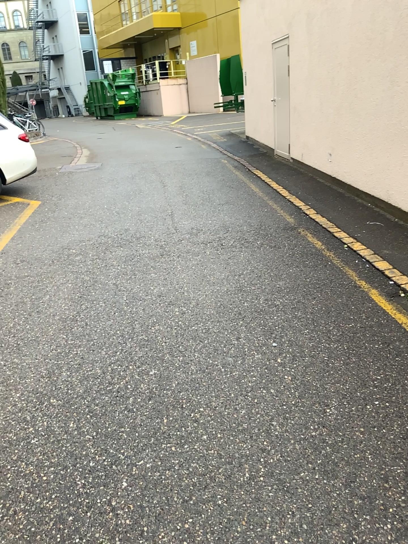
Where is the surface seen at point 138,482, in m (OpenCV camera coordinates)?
(-0.27, 0.91, 1.91)

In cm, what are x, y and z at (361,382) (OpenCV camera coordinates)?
(86, 63, 245)

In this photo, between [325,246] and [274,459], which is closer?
[274,459]

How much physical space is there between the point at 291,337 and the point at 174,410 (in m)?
0.98

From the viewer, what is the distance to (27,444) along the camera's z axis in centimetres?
215

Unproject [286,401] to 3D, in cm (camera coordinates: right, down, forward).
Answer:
(43, 70, 234)

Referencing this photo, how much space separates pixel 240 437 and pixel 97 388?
34.2 inches

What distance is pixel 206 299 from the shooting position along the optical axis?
3469mm

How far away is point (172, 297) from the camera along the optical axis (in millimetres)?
3525

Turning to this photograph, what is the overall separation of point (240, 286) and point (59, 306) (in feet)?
4.66

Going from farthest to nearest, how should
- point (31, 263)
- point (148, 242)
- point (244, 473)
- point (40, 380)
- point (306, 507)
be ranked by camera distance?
1. point (148, 242)
2. point (31, 263)
3. point (40, 380)
4. point (244, 473)
5. point (306, 507)

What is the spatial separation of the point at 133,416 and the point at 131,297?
1.38 metres

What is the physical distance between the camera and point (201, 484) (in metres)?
1.88

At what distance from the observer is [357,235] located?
456cm

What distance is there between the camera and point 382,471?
74.8 inches

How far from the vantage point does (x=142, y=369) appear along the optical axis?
267 centimetres

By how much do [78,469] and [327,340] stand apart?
5.45 feet

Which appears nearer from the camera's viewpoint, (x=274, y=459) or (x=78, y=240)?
(x=274, y=459)

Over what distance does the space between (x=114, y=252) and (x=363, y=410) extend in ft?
9.46

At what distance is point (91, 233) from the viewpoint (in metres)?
4.94

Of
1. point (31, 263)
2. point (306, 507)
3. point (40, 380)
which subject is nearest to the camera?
point (306, 507)

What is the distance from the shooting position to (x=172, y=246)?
4.55m

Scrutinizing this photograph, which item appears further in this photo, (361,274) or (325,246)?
(325,246)
